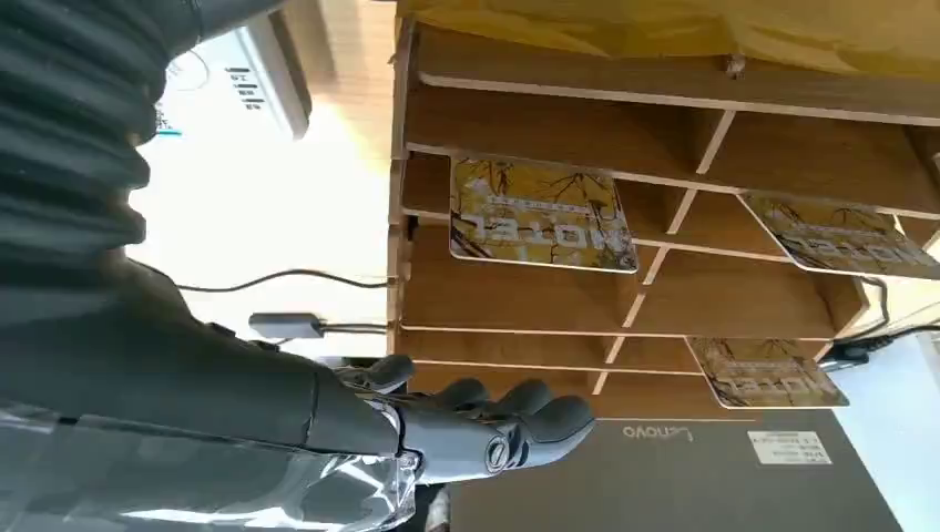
Give me the depth of the cards. Answer in a sentence. Answer: The picture puts the cards at a depth of 14.1 centimetres.
Would you mind estimating how wide the cards is? Answer in a sentence. Answer: The true width of the cards is 5.3 centimetres.
